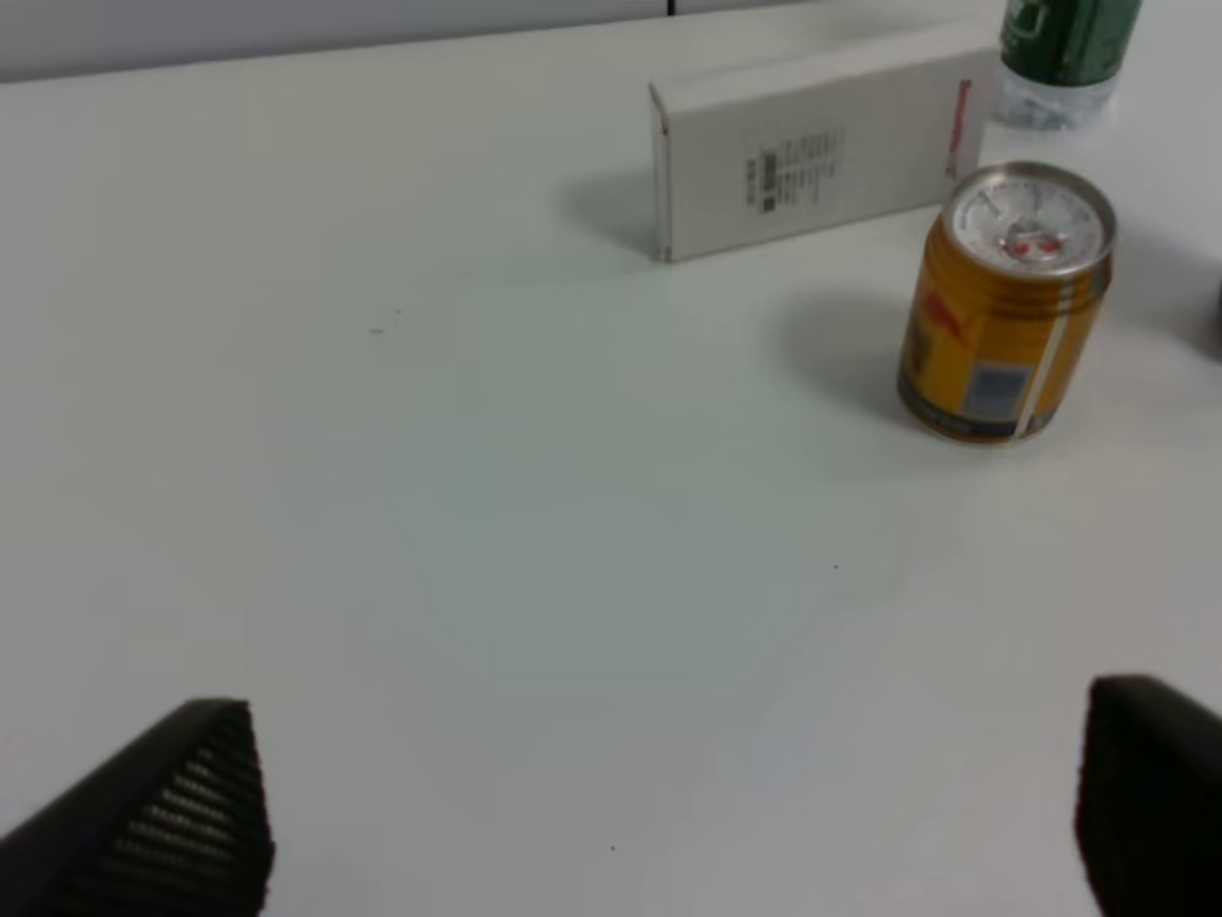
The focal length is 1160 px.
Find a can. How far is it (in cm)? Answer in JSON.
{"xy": [1005, 306], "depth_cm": 38.9}
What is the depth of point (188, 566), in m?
0.423
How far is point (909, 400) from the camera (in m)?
0.450
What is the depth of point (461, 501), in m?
0.435
